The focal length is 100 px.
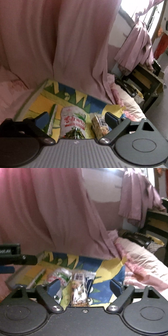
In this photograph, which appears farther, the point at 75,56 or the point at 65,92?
the point at 75,56

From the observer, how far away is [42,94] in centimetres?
32.0

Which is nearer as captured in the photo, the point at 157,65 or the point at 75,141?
the point at 75,141

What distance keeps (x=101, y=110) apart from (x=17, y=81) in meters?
0.357

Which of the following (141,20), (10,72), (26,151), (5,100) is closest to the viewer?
(26,151)

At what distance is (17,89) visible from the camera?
0.866 feet

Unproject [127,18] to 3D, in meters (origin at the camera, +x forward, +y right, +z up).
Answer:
(0.562, 0.349, 0.509)

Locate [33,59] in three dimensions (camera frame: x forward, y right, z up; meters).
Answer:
(0.362, -0.211, 0.107)

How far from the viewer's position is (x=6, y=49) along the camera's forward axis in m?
0.249

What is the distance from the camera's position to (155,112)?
55.28 inches

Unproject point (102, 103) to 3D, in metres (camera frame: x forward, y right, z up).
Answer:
(0.410, 0.082, -0.085)

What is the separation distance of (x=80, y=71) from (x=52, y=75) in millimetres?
151

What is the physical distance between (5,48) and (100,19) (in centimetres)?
42.8

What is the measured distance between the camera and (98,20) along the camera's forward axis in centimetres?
39.2

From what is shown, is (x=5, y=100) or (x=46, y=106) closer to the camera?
(x=5, y=100)

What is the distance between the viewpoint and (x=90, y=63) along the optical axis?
51.1cm

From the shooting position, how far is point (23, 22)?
0.241 metres

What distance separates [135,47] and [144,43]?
0.128 m

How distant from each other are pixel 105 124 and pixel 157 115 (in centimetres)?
174.8

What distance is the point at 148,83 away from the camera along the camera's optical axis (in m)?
0.728

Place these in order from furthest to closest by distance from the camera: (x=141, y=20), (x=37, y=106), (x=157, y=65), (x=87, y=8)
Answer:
(x=157, y=65) > (x=141, y=20) > (x=87, y=8) > (x=37, y=106)

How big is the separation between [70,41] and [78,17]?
0.129 meters

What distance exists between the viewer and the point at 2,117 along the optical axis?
0.531ft
